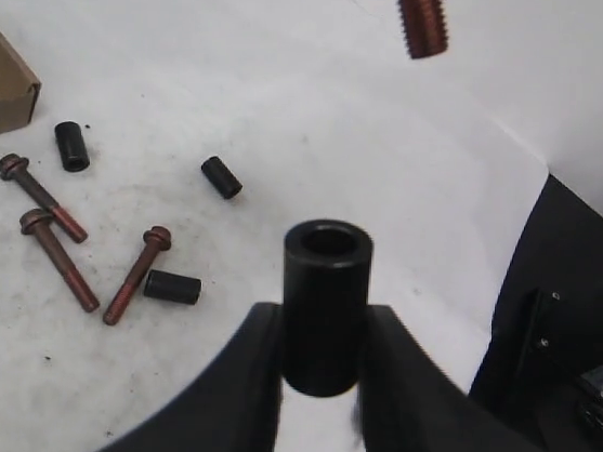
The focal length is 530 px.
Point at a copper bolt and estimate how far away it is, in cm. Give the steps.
Position in the image: (158, 238)
Opposite edges: (103, 318), (166, 228)
Apparent span = sqrt((166 - 103)^2 + (318 - 228)^2) = 110 px
True span: about 7.3 cm
Depth = focal length * true span / apparent span = 530 * 7.3 / 110 = 35.2 cm
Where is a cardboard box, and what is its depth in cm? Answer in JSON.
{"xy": [4, 87], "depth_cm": 38.0}
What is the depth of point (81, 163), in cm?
38.7
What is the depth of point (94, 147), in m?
0.407
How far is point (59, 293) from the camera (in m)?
0.331
